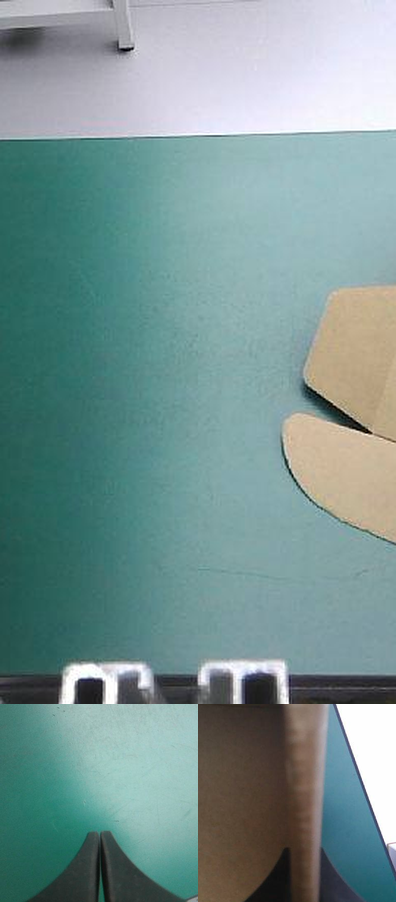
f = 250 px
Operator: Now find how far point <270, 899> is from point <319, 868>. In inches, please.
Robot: 1 inch.
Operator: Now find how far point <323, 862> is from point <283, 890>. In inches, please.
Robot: 1 inch.
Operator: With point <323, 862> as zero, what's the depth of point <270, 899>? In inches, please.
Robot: -1 inch.
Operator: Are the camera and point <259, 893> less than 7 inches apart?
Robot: Yep.
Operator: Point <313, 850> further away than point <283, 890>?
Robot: Yep.
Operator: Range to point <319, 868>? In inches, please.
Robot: 4 inches.
